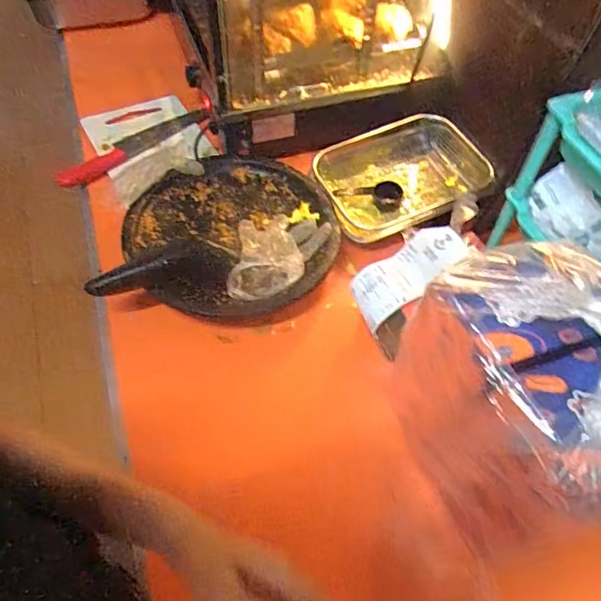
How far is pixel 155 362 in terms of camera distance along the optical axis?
728 mm

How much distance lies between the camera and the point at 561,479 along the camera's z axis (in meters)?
0.394

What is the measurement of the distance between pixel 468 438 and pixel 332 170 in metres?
0.596

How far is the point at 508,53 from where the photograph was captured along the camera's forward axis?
90.5 cm

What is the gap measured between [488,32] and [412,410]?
2.298ft

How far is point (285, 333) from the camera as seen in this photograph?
2.551 feet

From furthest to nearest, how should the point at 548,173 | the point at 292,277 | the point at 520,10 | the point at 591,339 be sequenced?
the point at 520,10 > the point at 292,277 > the point at 548,173 > the point at 591,339

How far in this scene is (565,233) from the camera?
2.055 ft

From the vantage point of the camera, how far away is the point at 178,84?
4.273ft

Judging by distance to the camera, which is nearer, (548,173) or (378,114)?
(548,173)

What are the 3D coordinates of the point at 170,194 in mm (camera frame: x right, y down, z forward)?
(-228, -186, 870)

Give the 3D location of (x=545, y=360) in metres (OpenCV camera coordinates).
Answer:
(0.227, 0.055, 0.463)

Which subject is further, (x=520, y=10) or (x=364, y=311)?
(x=520, y=10)

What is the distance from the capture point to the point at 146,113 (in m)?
1.040

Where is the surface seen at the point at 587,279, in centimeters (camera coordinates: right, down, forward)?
(26.2, -1.9, 45.5)

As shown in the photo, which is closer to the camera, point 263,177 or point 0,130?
point 263,177

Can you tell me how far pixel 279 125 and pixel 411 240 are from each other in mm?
375

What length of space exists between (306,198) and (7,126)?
68.9 centimetres

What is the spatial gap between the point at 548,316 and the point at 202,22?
94.6 cm

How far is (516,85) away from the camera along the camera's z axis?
924 mm

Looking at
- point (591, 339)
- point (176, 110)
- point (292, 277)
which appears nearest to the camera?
point (591, 339)

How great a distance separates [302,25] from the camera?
89.7 cm

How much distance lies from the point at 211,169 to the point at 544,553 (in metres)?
0.811
